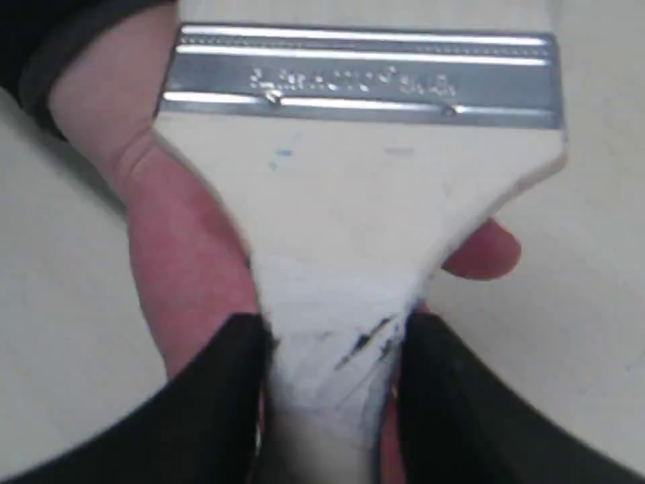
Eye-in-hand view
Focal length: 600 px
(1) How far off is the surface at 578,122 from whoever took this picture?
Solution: It's about 31.5 centimeters away.
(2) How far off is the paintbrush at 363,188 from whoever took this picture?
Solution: It's about 10.9 centimeters away.
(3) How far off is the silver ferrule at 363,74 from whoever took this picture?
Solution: It's about 11.4 centimeters away.
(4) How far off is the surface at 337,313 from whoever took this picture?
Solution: It's about 10.3 centimeters away.
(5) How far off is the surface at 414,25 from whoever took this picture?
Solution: It's about 11.6 centimeters away.
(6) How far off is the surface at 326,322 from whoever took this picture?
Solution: It's about 10.3 centimeters away.
